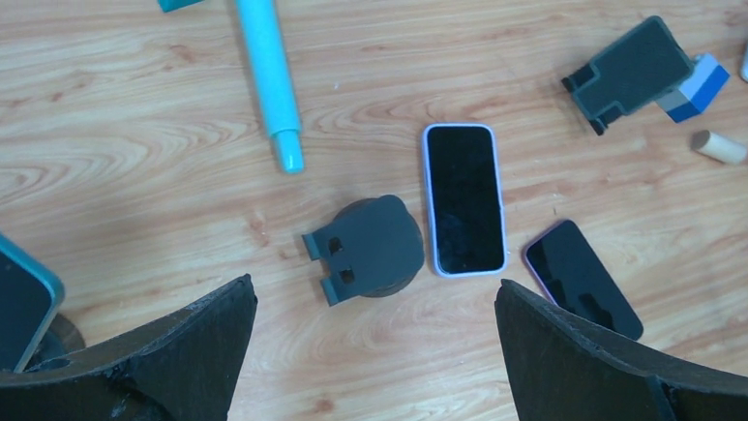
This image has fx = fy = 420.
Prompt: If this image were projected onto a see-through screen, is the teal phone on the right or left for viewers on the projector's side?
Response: left

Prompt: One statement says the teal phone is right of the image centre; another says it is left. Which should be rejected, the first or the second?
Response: the first

